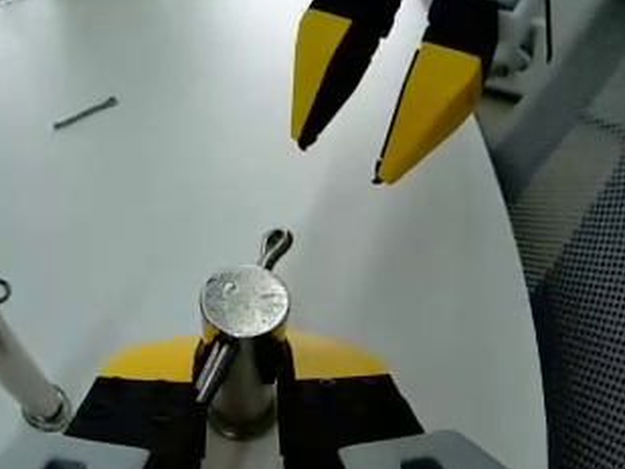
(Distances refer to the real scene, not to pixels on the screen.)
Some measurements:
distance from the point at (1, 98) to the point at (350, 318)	303 mm
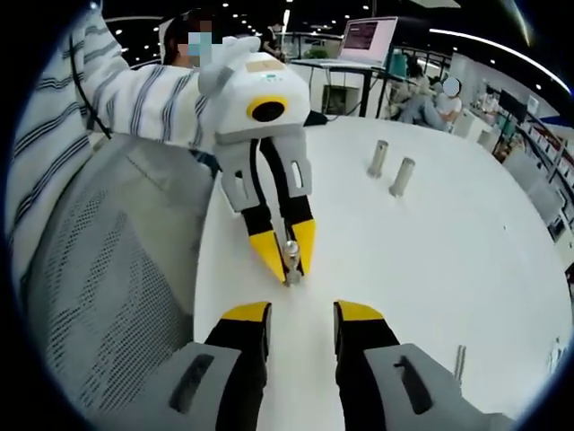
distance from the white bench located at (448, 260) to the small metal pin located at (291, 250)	224 mm
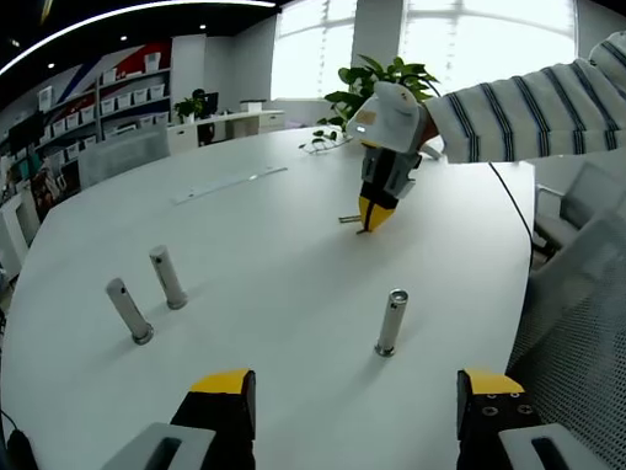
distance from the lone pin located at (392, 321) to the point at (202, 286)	207 mm
